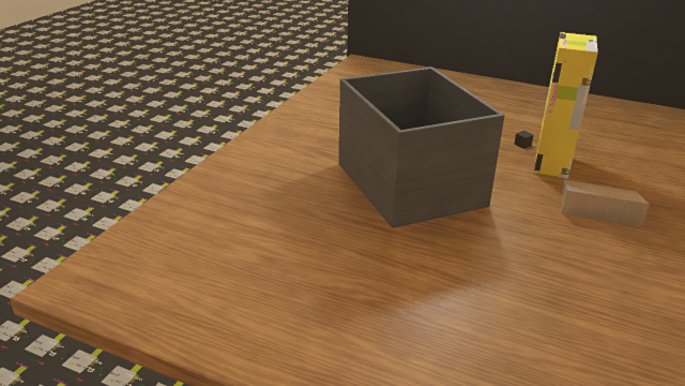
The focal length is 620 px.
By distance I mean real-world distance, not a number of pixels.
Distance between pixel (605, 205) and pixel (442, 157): 28.3 cm
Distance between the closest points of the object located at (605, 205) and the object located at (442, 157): 11.7 cm
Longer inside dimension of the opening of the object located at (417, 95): 21.4 cm
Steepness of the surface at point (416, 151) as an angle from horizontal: 90°
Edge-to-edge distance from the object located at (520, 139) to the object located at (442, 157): 17.9 cm
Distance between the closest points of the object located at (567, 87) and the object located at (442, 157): 14.1 cm
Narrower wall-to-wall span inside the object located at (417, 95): 16.9 cm
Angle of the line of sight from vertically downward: 59°
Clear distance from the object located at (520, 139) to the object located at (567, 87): 2.2 cm
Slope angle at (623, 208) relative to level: 90°
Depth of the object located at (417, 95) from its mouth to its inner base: 16.0 cm
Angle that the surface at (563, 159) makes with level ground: 90°
